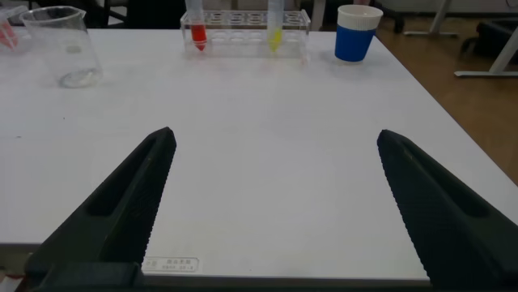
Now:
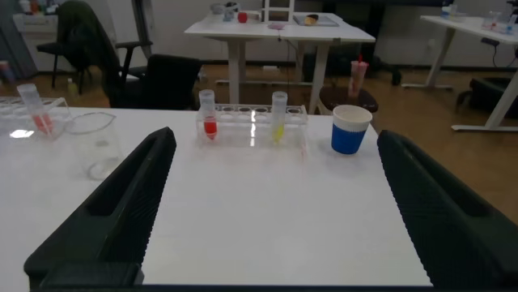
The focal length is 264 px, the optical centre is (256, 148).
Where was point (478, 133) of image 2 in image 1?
[481, 79]
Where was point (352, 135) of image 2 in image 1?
[359, 36]
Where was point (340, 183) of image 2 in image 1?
[345, 88]
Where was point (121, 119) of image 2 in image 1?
[100, 38]
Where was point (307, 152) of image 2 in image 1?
[308, 62]
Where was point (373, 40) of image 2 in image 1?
out of view
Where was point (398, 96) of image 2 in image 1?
[400, 45]
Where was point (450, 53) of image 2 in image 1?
out of view
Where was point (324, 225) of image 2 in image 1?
[329, 123]
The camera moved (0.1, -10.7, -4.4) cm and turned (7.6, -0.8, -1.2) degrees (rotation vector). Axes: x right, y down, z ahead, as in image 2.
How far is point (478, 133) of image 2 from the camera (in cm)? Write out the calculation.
Same point in image 1: (481, 79)
Lens distortion: small
Corrected for the turn = (481, 79) rotated by (-7.6, 0.8, 1.2) degrees = (483, 119)
Shift in y = 119 − 133 = -14 px
Pixels from centre = 119 − 148 = -29 px
Depth = (focal length × move down − pixels from centre × move ahead) ÷ shift = (264 × (-10.7) − (-29) × (-4.4)) ÷ (-14) = (-2824.8 − 127.6) ÷ (-14) = -2952.4 ÷ (-14) = 210.9 cm
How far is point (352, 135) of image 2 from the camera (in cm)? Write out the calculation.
Same point in image 1: (359, 36)
Lens distortion: small
Corrected for the turn = (359, 36) rotated by (-7.6, 0.8, 1.2) degrees = (360, 77)
Shift in y = 77 − 135 = -58 px
Pixels from centre = 77 − 148 = -71 px
Depth = (focal length × move down − pixels from centre × move ahead) ÷ shift = (264 × (-10.7) − (-71) × (-4.4)) ÷ (-58) = (-2824.8 − 312.4) ÷ (-58) = -3137.2 ÷ (-58) = 54.1 cm
